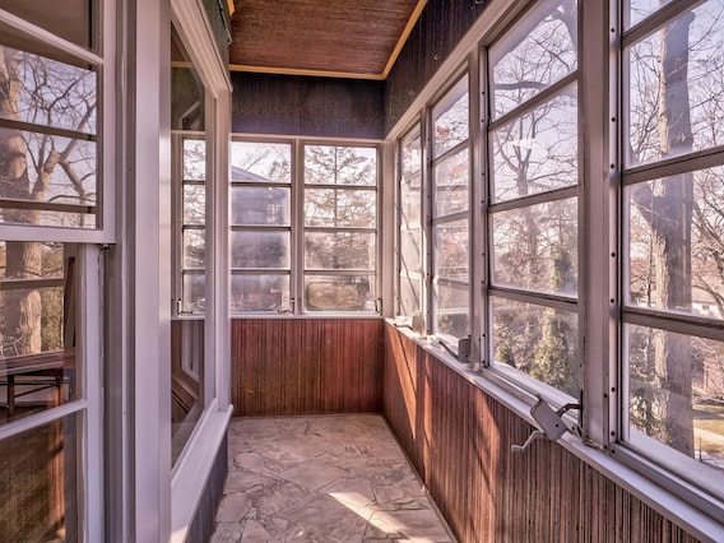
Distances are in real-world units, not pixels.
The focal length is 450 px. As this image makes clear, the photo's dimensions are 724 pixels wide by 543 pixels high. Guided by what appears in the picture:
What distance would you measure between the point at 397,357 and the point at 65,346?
103 inches

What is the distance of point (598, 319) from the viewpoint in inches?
49.5

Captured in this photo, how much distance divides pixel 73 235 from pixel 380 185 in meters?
3.19

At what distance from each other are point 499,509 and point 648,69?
1.56 meters

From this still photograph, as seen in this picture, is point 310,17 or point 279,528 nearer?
point 279,528

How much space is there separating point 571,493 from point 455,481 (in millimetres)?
976

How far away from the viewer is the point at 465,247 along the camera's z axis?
2.25 meters

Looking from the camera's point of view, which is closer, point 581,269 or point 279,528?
point 581,269

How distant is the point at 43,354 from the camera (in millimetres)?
1016

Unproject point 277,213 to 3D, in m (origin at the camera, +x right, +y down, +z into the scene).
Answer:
(-0.74, -0.50, 3.96)

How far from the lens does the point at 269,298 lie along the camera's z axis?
13.1 ft

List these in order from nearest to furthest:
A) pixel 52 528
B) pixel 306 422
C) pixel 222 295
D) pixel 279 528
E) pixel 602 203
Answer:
pixel 52 528
pixel 602 203
pixel 279 528
pixel 222 295
pixel 306 422

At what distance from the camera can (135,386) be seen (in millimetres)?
1215

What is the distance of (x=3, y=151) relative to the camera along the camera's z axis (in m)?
0.90

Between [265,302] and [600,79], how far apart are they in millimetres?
3232

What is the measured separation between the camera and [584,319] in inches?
51.5

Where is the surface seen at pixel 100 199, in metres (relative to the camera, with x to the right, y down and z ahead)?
(-0.65, -0.18, 1.13)

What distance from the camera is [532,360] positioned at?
168 cm

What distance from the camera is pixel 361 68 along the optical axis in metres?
3.70

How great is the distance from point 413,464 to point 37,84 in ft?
9.11

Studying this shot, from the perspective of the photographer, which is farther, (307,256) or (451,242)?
(307,256)

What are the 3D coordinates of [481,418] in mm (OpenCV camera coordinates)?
(500, 617, 1901)

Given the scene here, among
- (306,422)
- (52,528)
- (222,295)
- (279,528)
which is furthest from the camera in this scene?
(306,422)
